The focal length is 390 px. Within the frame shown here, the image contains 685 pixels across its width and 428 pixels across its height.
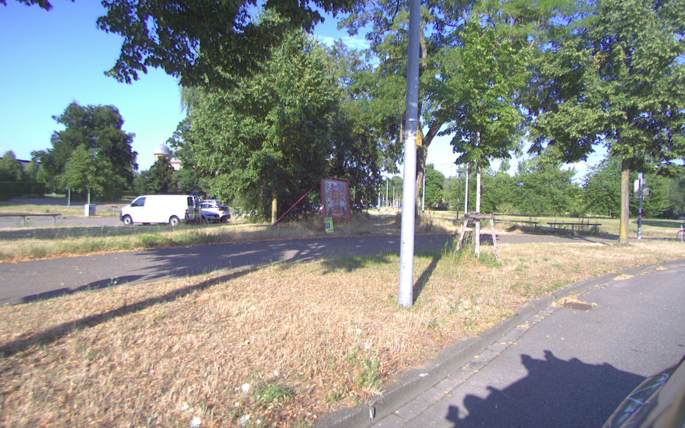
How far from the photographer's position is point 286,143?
14.8 m

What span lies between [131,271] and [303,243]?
6.02 meters

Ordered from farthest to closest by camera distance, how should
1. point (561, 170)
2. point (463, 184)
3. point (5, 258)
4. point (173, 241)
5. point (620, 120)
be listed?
point (463, 184), point (561, 170), point (620, 120), point (173, 241), point (5, 258)

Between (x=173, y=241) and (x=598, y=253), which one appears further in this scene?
(x=598, y=253)

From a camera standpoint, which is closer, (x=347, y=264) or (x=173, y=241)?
(x=347, y=264)

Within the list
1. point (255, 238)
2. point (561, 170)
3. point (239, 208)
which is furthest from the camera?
point (561, 170)

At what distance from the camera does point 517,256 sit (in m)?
11.7

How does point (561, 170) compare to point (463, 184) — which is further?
point (463, 184)

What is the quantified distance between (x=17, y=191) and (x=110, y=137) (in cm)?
2104

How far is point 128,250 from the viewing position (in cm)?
937

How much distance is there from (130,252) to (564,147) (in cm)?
1595

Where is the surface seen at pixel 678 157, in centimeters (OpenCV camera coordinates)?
(1402, -227, 1674)

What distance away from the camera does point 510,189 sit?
62287mm

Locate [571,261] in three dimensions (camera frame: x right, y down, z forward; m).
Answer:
(6.28, 1.24, 10.91)

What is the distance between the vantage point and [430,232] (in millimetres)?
18661

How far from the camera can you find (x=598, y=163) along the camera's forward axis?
58.5m

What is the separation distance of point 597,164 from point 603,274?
187 ft

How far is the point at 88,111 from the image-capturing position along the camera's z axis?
63.3 meters

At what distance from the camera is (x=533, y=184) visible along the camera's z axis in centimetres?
6230

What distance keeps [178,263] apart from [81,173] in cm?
3077

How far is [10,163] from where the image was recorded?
74.8m

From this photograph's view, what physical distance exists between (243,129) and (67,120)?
66.0 m

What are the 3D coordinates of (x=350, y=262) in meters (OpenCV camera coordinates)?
(0.18, 1.06, 8.89)
